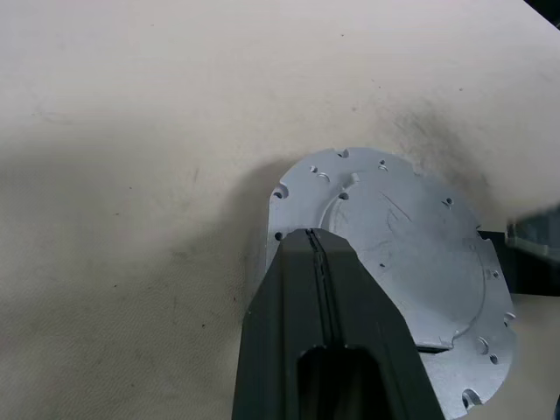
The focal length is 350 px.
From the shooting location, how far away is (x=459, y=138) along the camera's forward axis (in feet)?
0.743

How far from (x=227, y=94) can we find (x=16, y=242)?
111mm

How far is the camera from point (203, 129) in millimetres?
157

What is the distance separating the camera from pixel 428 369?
0.324ft

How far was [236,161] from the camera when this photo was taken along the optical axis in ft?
0.510

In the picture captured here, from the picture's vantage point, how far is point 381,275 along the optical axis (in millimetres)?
109

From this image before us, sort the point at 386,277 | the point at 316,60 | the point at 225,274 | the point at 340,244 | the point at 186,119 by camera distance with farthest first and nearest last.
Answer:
the point at 316,60, the point at 186,119, the point at 225,274, the point at 386,277, the point at 340,244

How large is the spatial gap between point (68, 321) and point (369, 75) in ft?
0.694

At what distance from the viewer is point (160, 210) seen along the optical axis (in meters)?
0.132

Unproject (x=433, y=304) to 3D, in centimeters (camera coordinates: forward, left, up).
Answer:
(10.9, -4.9, -2.9)

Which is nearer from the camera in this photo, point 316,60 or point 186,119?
point 186,119

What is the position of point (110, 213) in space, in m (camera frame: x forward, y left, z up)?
(0.125, 0.061, -0.001)

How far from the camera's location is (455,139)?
225 mm

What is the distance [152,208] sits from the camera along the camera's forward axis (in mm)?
131

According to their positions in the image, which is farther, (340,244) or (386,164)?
(386,164)

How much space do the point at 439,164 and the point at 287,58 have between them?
0.364ft

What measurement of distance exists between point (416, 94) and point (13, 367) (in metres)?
0.250

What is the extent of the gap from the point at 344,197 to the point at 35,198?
108 mm

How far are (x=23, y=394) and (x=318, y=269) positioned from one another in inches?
3.49

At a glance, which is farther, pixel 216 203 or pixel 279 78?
pixel 279 78

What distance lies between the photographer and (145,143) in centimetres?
14.4

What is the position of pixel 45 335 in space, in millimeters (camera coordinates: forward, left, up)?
(101, 69, -37)

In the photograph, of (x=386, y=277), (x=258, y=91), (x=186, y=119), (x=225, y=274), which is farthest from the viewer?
(x=258, y=91)
